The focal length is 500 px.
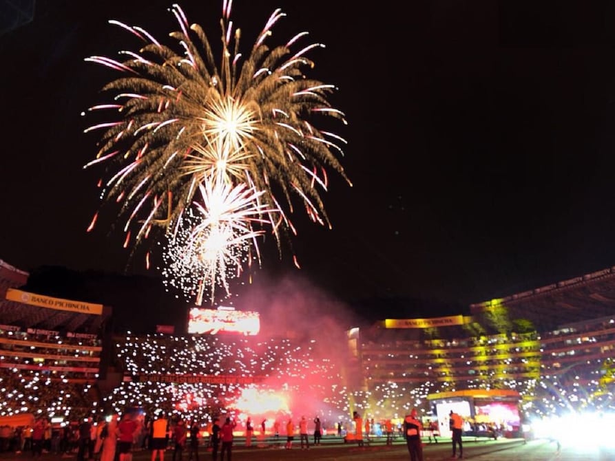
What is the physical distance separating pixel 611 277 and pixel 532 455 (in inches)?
2684

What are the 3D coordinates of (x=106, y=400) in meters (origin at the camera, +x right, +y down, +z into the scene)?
(-26.76, 22.68, 65.88)

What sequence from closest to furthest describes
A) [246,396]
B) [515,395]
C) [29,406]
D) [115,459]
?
[115,459] → [515,395] → [29,406] → [246,396]

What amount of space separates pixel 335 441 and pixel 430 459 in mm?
19575

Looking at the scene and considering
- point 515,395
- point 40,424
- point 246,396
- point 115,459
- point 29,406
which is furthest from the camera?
point 246,396

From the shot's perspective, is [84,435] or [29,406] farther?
[29,406]

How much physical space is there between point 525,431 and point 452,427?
2058 centimetres

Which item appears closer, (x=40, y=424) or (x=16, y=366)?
(x=40, y=424)

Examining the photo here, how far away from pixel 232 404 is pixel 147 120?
183 feet

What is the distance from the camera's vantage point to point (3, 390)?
58.1 meters

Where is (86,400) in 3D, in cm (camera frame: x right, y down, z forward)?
(-3026, 2323, 6775)

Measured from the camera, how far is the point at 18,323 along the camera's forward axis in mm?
76750

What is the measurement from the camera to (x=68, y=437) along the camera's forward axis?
2956 centimetres

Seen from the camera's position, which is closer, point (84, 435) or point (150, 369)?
point (84, 435)

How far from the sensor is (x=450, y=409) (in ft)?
118

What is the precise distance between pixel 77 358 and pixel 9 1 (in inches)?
2847

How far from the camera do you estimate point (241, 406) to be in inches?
2844

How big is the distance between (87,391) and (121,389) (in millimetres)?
7284

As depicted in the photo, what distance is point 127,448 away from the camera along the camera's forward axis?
12.7 meters

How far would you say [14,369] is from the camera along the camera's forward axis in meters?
66.6

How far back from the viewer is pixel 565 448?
20.4m

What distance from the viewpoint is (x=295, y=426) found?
63.3m

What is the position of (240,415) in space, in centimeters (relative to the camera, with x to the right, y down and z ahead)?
(-922, 2552, 6831)
